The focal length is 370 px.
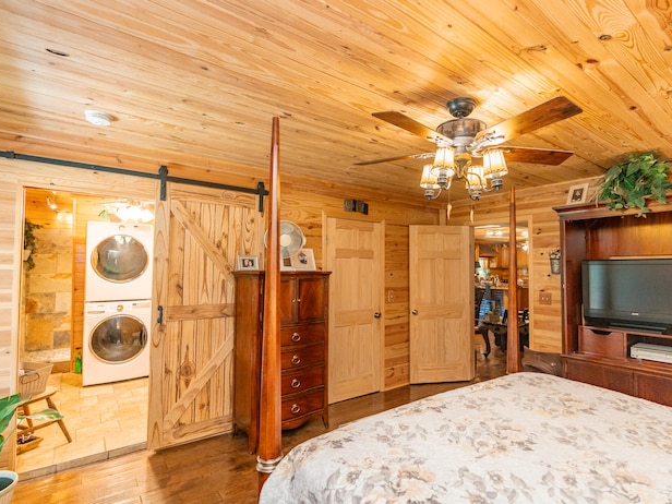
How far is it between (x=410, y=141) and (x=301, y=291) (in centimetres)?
149

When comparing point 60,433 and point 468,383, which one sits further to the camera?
point 468,383

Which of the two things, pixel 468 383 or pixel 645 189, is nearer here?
pixel 645 189

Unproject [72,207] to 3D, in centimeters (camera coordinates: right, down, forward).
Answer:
(-349, -58, 494)

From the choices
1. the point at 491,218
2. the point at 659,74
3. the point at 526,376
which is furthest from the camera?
the point at 491,218

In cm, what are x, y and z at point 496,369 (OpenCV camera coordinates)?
(228, 166, 519)

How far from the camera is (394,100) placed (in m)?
2.00

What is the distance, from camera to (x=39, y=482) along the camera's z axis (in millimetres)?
2467

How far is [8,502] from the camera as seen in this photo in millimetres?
1897

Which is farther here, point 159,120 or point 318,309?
point 318,309

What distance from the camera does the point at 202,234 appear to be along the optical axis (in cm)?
316

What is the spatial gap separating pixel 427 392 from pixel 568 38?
3.66 metres

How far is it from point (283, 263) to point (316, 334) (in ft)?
2.42

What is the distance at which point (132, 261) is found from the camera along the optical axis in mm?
4798

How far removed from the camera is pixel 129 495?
7.63 feet

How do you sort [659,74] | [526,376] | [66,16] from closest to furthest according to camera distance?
[66,16] < [659,74] < [526,376]

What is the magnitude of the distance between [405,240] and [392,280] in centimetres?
55

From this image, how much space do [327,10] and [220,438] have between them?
317 cm

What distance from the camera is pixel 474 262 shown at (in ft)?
15.3

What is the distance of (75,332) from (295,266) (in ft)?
11.2

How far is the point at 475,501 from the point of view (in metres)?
1.00

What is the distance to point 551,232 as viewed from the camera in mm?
3777

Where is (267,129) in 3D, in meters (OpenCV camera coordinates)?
(-0.45, -0.81, 2.44)
